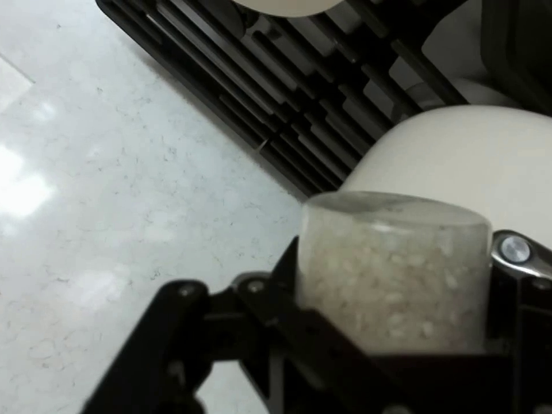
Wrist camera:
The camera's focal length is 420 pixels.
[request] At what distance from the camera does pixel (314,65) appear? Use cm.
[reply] 30.7 cm.
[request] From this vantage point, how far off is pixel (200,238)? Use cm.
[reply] 54.4 cm.
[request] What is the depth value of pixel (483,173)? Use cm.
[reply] 18.9 cm.
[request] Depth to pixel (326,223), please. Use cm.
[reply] 12.6 cm.
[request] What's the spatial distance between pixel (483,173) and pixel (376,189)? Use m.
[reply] 0.051 m.
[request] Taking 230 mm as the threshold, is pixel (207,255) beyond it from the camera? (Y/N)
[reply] Y.
